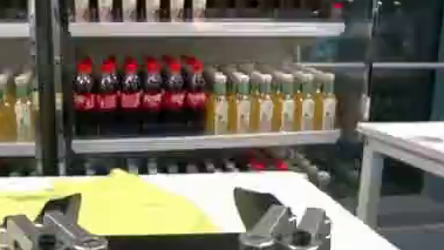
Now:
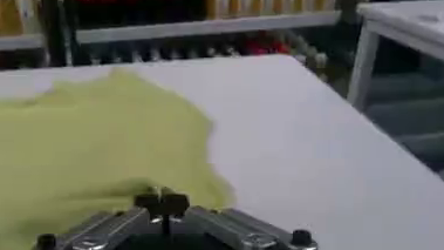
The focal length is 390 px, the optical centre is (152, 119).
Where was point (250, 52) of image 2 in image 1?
[250, 168]
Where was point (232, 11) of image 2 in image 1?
[231, 126]
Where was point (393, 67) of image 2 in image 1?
[395, 188]
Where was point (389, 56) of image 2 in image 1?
[390, 177]
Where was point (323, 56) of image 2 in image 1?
[325, 175]
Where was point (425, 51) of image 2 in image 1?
[436, 172]
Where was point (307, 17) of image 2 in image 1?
[307, 135]
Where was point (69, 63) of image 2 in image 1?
[62, 174]
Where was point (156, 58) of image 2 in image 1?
[153, 171]
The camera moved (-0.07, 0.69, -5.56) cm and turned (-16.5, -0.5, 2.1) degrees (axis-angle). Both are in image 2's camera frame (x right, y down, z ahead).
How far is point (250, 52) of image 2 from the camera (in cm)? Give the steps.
Same point in image 1: (250, 168)
Lens distortion: small
Corrected for the turn = (250, 168) rotated by (16.5, 0.5, -2.1) degrees = (254, 51)
Parallax in x = 254 - 250 = 4 px, too small to triangulate
Estimated depth ≈ 137.0 cm
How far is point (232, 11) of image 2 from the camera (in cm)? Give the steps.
Same point in image 1: (231, 126)
Lens distortion: small
Corrected for the turn = (231, 126) rotated by (16.5, 0.5, -2.1) degrees = (236, 8)
Parallax in x = 236 - 232 = 4 px, too small to triangulate
Estimated depth ≈ 127.9 cm
